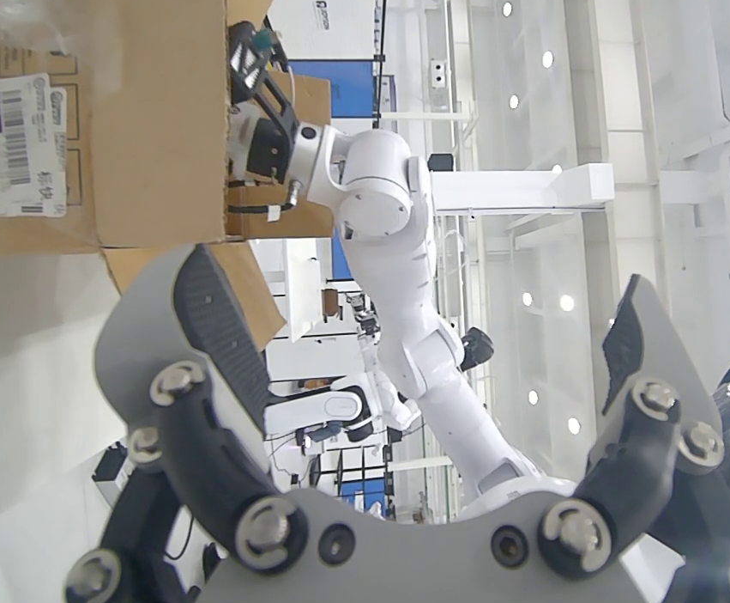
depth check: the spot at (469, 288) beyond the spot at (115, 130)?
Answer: Yes
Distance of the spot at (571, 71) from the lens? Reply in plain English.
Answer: Measured from the camera, the spot at (571, 71) is 4.74 m away.
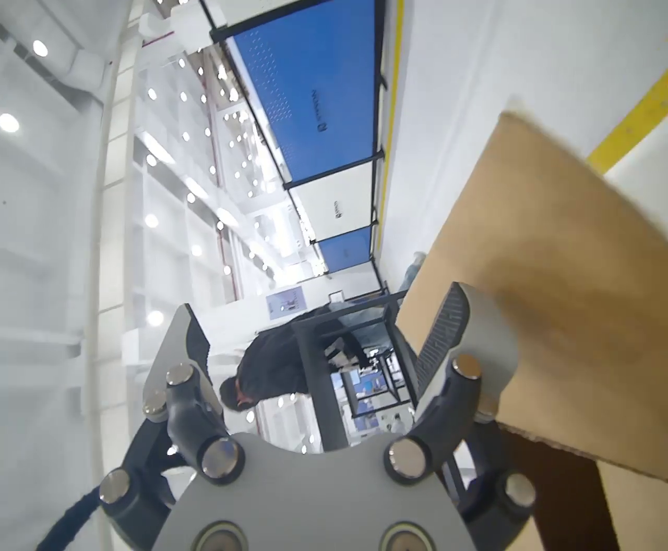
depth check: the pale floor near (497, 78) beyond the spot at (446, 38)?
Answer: No
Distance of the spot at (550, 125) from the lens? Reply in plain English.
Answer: Measured from the camera, the spot at (550, 125) is 0.82 m away.
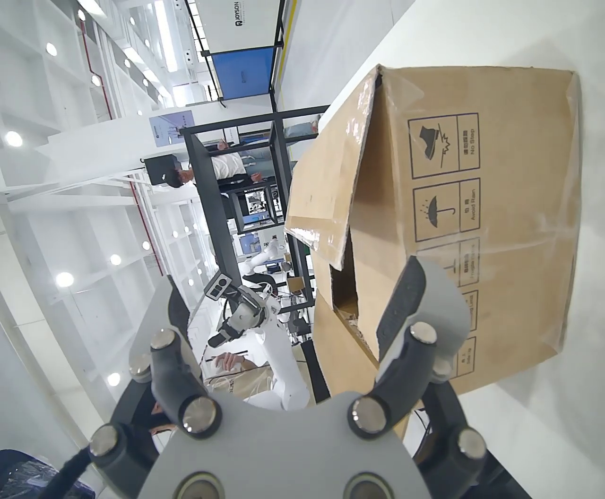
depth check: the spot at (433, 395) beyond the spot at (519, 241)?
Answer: No
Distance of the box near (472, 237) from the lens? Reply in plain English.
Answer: Measured from the camera, the box near (472, 237) is 0.15 m away.
